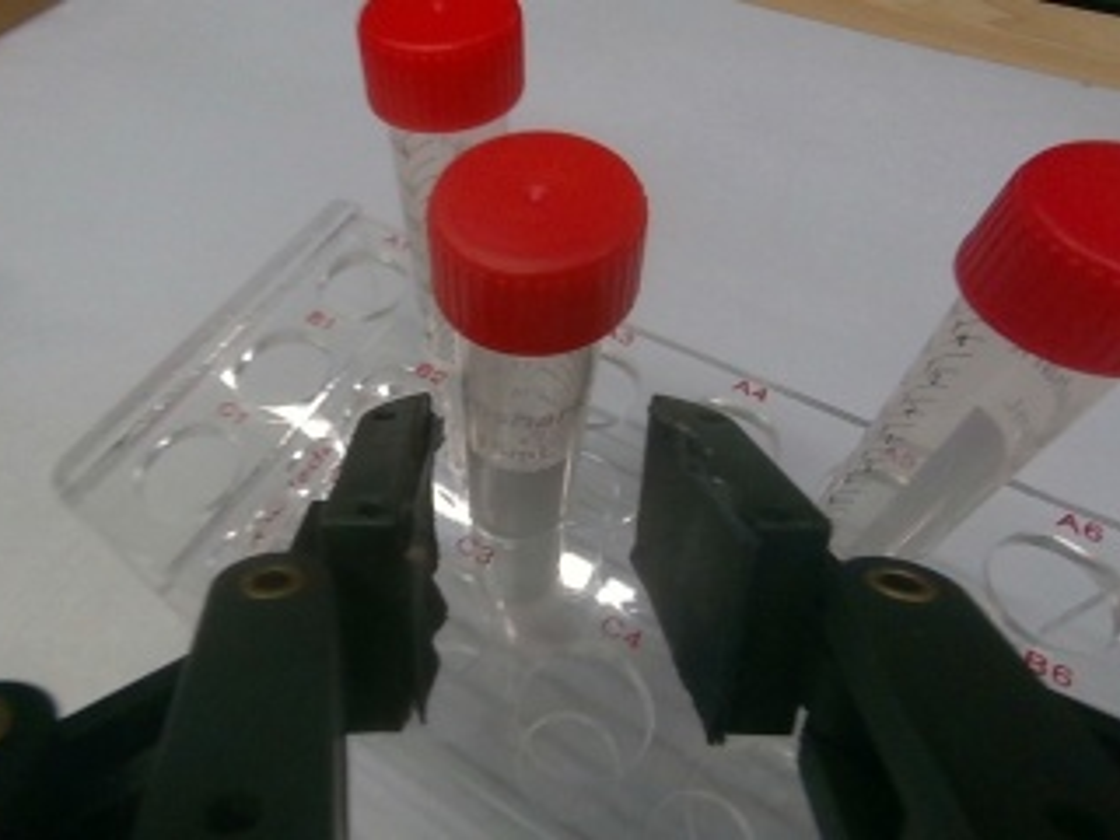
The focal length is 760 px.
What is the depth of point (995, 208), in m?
0.070
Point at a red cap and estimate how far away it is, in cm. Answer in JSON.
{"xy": [1079, 260], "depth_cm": 6.3}
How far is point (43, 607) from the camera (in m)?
0.186
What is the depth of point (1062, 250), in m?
0.064
